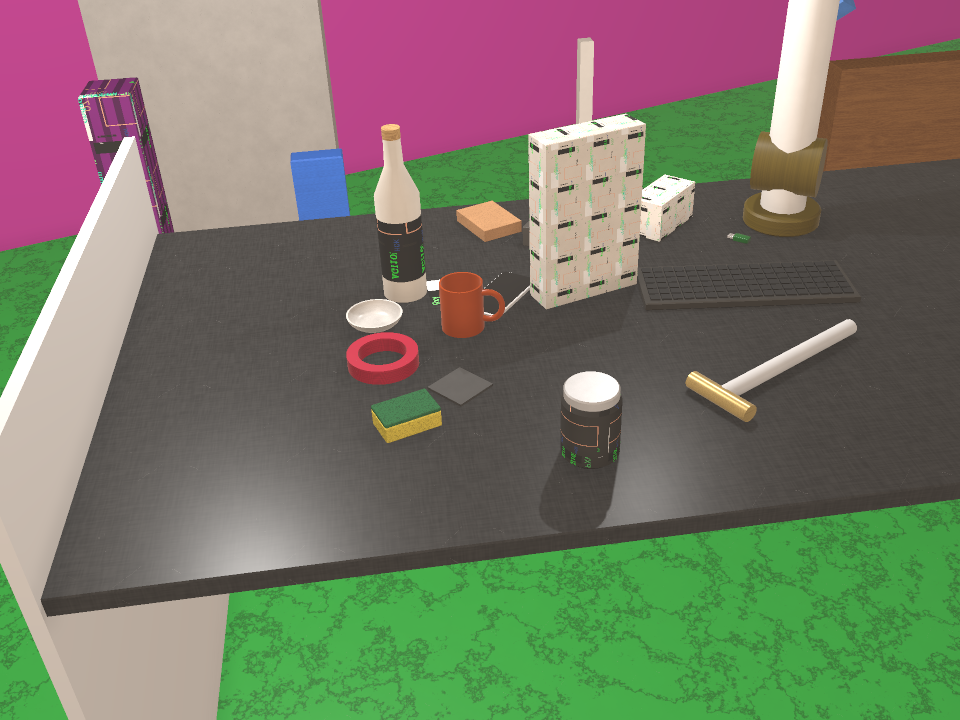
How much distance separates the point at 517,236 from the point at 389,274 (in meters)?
0.330

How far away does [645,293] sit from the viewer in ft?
5.389

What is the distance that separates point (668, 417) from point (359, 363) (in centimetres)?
47.0

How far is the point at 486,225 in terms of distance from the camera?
73.37 inches

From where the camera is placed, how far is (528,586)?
2273mm

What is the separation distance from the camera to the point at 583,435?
1251 millimetres

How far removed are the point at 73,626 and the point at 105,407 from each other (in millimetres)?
350

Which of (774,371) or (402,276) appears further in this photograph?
(402,276)

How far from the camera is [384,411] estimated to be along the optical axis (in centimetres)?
135.8

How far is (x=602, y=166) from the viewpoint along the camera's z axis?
154.2cm

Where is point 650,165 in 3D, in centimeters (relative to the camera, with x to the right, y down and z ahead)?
(76.9, -87.7, 435.6)

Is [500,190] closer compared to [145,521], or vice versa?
[145,521]

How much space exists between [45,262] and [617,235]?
9.515 ft

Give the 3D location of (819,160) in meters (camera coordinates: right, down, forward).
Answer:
(0.614, -0.361, 1.747)

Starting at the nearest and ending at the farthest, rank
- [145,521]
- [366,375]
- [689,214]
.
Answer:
[145,521]
[366,375]
[689,214]

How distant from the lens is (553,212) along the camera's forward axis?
154.5 centimetres

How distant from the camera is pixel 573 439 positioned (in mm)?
1264
